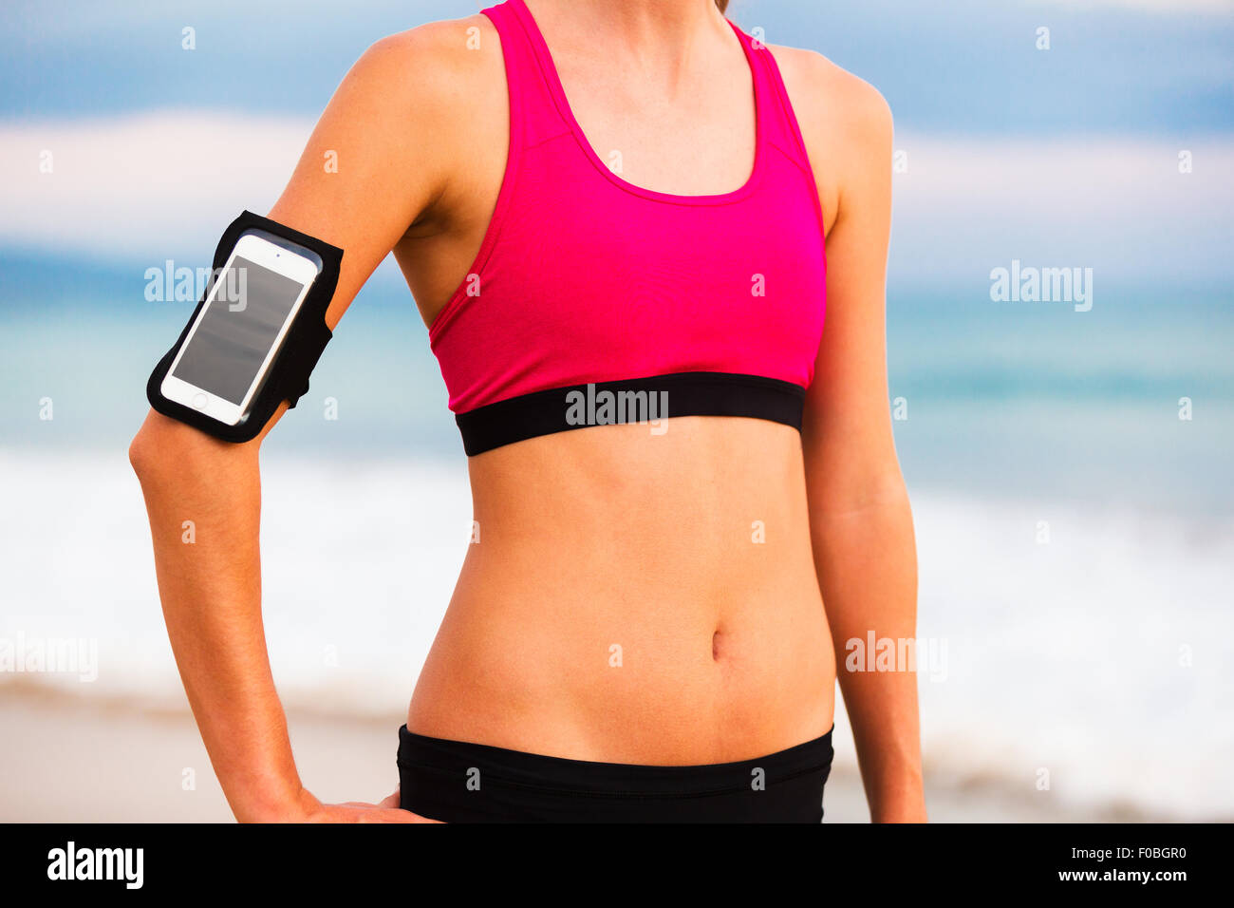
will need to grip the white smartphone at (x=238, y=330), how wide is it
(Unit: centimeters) Best guess: 6.0cm.
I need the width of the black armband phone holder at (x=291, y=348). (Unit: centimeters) Around 9.0cm, I'd say.
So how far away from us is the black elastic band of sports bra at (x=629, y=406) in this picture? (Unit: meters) 1.171m or so.
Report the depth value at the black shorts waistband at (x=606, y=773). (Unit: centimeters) It's about 114.5cm away.
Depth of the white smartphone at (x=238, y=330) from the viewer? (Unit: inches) It's 44.4in away.
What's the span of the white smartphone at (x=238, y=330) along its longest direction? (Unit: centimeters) Roughly 12.5cm at its longest.
